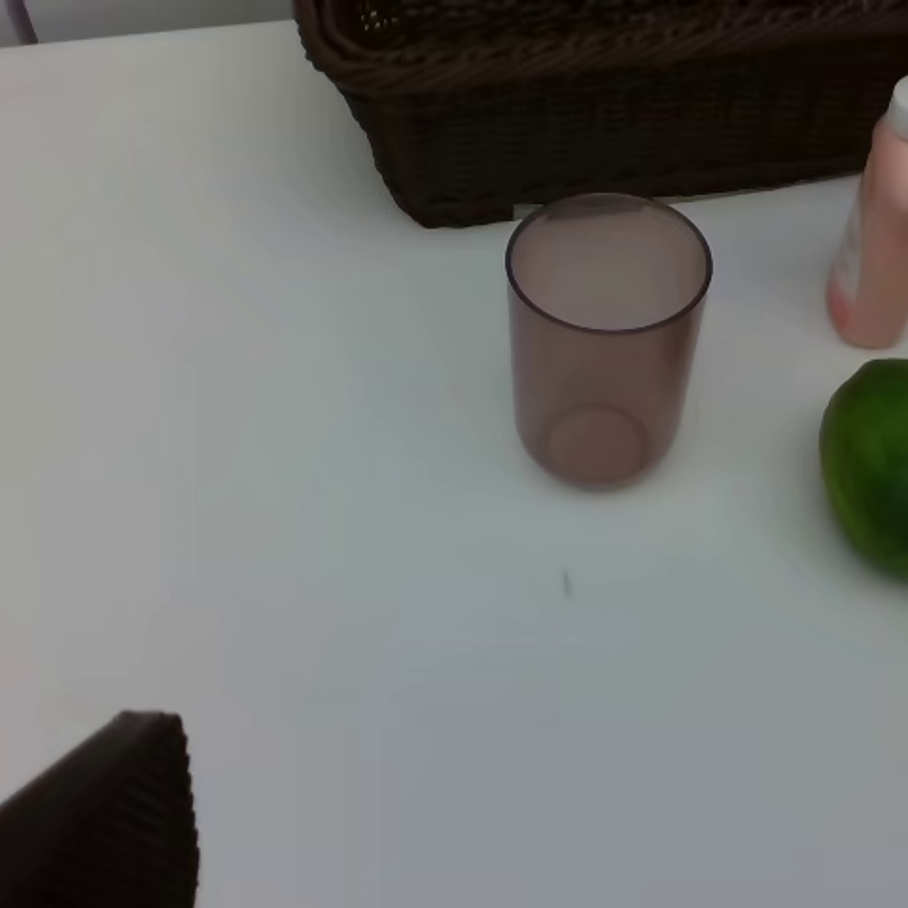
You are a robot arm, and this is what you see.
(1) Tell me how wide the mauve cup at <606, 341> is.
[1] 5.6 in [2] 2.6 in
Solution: 2
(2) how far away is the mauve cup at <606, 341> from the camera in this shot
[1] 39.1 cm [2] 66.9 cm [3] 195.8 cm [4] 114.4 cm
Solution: 1
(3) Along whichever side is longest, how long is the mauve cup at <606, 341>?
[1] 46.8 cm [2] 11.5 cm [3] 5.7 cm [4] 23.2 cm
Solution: 2
